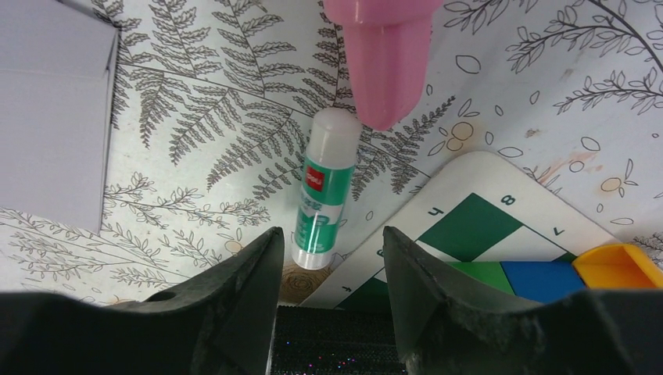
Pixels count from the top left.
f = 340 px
Prompt: Could you tell me how far apart the envelope seen at [59, 44] and the glue stick seen at [330, 160] really are? I need it in m. Just the number.
Response: 0.100

Prompt: Edge to edge, how wide is the glue stick seen at [330, 160]? I need it in m. Just the number.
Response: 0.019

